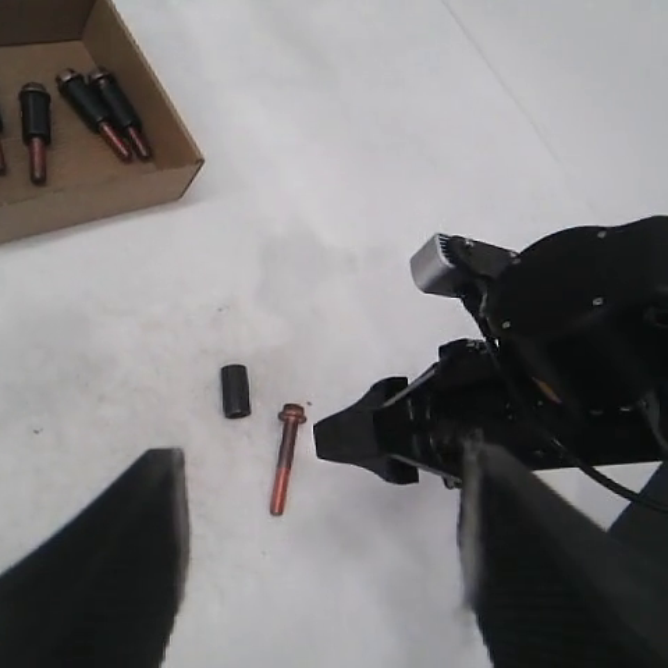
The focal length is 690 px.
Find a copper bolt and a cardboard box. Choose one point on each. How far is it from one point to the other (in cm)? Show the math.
Copper bolt: pixel (291, 416), depth ≈ 46.7 cm
Cardboard box: pixel (21, 41), depth ≈ 48.8 cm
Difference in the image plane ≈ 32.4 cm
Depth difference = 48.8 - 46.7 = 2.1 cm
Straight-line distance = √(difference in the image plane² + depth difference²) = √(32.4² + 2.1²) = 32.5 cm
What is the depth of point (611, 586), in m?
0.074
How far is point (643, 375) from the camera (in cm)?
27.4
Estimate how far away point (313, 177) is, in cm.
59.0
